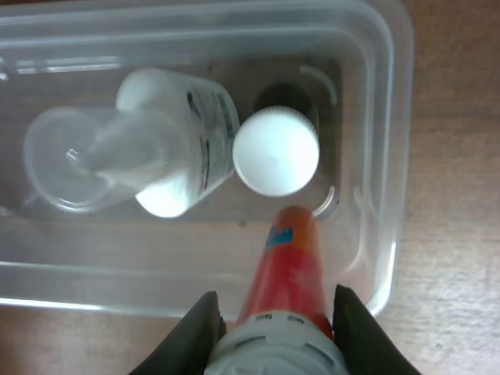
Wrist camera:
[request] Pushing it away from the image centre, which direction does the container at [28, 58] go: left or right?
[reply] left
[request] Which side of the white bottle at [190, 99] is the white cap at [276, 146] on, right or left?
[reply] right
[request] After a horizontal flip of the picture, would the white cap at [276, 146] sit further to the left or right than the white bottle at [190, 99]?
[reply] left
